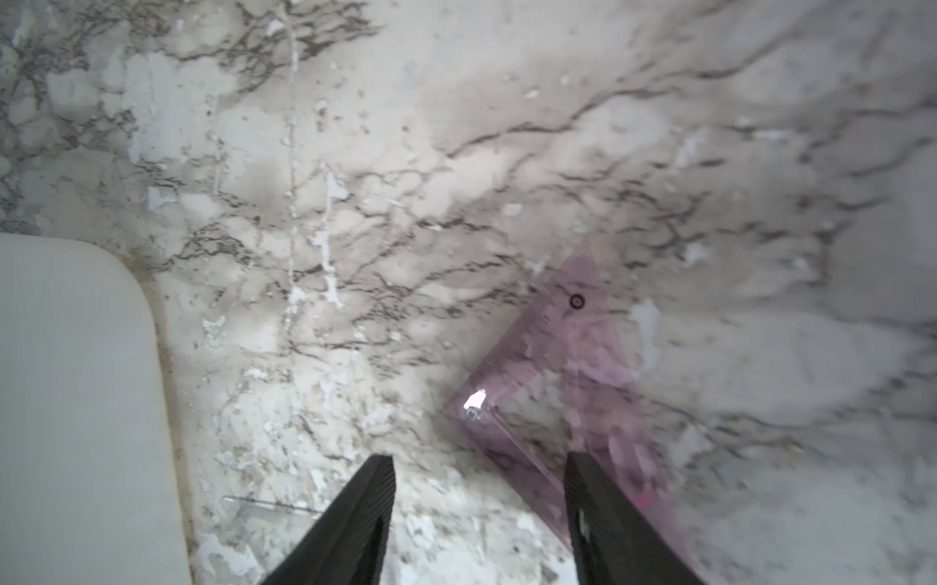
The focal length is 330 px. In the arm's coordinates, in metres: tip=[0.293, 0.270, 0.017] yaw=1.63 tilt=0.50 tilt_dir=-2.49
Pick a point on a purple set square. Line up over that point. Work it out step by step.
Purple set square: pixel (584, 354)
Where the gripper would land: (483, 455)
Error right in the picture ≈ 0.030 m
Error up in the picture ≈ 0.033 m
Picture right, in the arm's axes = (cos(yaw), sin(yaw)) = (cos(1.63), sin(1.63)) = (-0.059, 0.998)
Picture up, in the arm's axes = (-sin(yaw), cos(yaw)) = (-0.998, -0.059)
Move = error right × picture right + error up × picture up = 0.030 × (-0.059, 0.998) + 0.033 × (-0.998, -0.059) = (-0.035, 0.028) m
Goal = tip + move = (0.293, 0.270) + (-0.035, 0.028) = (0.258, 0.298) m
Distance to move = √((-0.035)² + 0.028²) = 0.045 m
Lined up before moving (within 0.02 m)? 0.045 ≥ 0.02, so no
